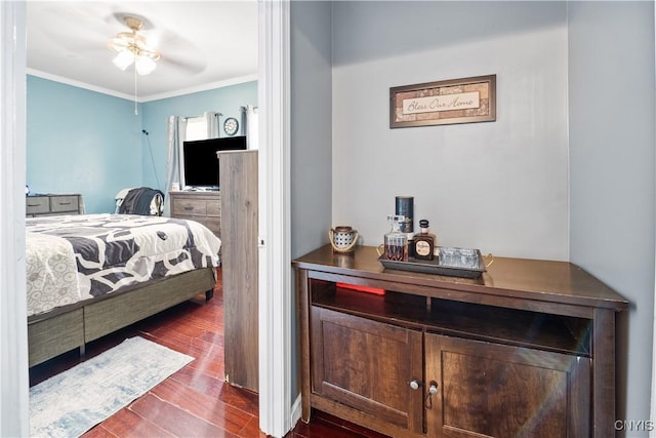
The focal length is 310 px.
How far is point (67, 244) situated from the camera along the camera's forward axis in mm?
1831

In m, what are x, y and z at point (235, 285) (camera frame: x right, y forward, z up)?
(-0.51, 1.68, -0.36)

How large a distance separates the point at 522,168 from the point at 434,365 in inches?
38.3

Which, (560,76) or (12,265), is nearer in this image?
(12,265)

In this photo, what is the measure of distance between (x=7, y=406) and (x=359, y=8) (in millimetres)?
2082

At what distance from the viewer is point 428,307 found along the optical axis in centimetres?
125

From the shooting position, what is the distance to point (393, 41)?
164cm

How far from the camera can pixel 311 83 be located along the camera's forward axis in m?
1.54

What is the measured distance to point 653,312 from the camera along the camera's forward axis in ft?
2.48

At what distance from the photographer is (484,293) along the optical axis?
103cm

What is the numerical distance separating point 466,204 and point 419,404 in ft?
3.03

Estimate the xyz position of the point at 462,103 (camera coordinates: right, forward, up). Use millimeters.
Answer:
(659, 1501, 566)

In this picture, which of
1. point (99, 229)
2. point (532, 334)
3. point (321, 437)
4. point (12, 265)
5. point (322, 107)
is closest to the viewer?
point (12, 265)

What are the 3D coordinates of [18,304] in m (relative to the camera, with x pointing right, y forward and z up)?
(-0.68, 0.67, -0.19)

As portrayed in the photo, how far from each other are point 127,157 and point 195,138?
4.24 ft

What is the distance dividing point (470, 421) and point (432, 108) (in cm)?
136

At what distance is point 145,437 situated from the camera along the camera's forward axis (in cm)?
133

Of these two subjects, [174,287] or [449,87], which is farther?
[174,287]

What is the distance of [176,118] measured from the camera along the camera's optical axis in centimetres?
480

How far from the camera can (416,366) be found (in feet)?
3.76

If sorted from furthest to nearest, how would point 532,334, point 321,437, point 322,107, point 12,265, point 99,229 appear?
point 99,229 → point 322,107 → point 321,437 → point 532,334 → point 12,265

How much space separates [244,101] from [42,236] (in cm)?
304

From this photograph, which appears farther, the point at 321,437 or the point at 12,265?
the point at 321,437
